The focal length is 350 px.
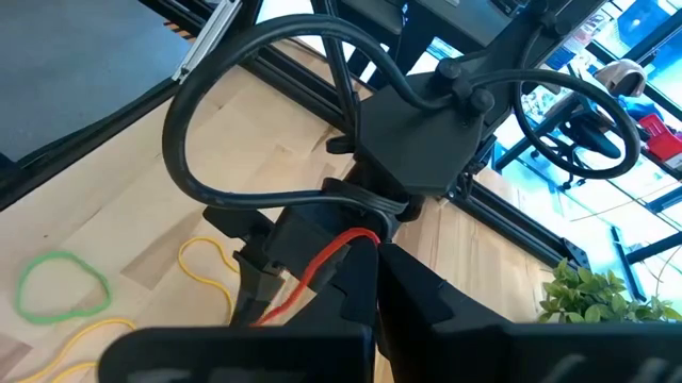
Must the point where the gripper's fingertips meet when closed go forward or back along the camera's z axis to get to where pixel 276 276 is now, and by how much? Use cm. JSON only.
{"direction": "forward", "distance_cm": 13.8}

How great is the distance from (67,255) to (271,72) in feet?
1.221

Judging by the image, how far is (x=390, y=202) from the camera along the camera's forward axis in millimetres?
205

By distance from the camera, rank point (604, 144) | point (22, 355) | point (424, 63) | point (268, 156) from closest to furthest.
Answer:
point (22, 355)
point (268, 156)
point (424, 63)
point (604, 144)

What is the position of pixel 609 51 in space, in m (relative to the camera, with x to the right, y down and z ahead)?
(2.428, -1.309, 3.161)

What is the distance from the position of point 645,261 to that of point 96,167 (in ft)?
12.652

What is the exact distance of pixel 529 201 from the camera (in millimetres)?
697

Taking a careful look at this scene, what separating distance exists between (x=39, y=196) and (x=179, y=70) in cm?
23.5

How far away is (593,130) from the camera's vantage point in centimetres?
284.1

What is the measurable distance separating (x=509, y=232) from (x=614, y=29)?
361.5 cm

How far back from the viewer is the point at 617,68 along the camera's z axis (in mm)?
2823

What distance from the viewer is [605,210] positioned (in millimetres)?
3221

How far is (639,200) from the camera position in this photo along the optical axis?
10.907 feet

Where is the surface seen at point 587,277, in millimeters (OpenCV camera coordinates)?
(300, 105, 425)

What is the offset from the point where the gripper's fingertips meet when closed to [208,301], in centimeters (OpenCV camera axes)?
(-13.6, 8.1, 20.4)

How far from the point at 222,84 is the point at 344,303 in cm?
49.7

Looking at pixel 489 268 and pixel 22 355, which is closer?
pixel 22 355

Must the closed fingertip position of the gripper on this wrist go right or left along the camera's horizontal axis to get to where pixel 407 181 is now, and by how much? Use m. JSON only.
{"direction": "right", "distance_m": 0.022}

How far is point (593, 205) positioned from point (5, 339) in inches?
152.96

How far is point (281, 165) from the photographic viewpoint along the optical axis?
0.457 meters

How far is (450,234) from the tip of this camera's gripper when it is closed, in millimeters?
460

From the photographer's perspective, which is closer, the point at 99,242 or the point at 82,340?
the point at 82,340

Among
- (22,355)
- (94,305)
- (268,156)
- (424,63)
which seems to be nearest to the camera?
(22,355)

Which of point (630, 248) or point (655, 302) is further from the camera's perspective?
point (630, 248)

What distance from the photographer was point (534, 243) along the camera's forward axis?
0.615 metres

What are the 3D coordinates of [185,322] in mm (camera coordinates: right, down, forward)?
(-137, 111, 294)

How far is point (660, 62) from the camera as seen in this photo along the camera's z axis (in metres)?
3.099
